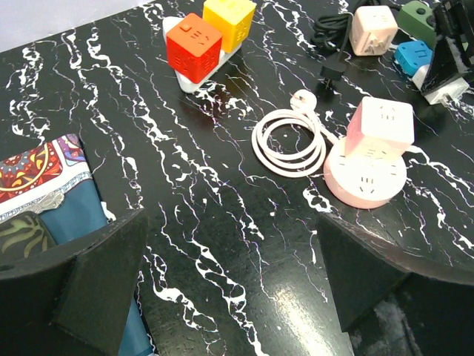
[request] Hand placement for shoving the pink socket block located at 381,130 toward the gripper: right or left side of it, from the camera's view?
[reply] right
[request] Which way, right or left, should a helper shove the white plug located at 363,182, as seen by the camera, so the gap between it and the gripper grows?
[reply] right
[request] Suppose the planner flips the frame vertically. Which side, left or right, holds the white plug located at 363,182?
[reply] right
